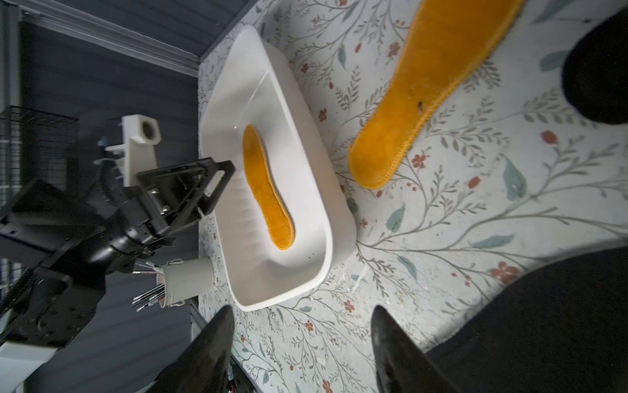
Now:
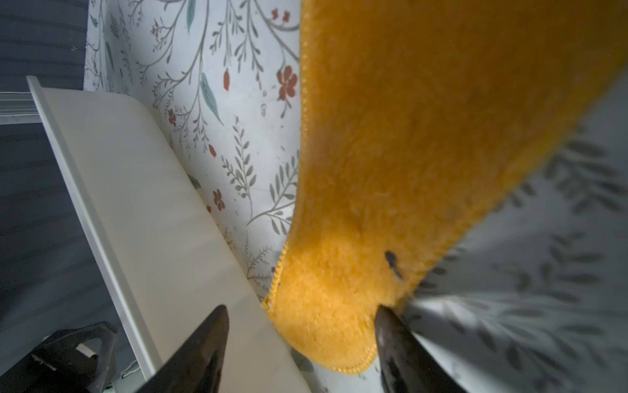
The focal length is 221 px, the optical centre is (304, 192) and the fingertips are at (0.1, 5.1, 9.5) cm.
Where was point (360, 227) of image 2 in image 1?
[411, 94]
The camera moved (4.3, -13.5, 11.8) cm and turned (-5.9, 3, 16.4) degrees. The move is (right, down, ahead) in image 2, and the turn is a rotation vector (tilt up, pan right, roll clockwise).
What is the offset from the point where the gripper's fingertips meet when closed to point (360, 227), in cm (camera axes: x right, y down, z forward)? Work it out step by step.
Same point in image 1: (411, 94)
Lens distortion: small, but non-square pixels can throw off triangulation
Estimated depth: about 8.8 cm
Right of the camera = (x - centre x) * depth / focal length = (360 - 304) * 8.8 / 221 = 2.2 cm
Down from the camera = (y - centre y) * depth / focal length = (227 - 192) * 8.8 / 221 = 1.4 cm
Offset = (right, down, depth) - fingertips = (2.2, 1.4, 8.8) - (0.1, 5.1, 9.5) = (2.1, -3.7, -0.7) cm
Between the fingers? no
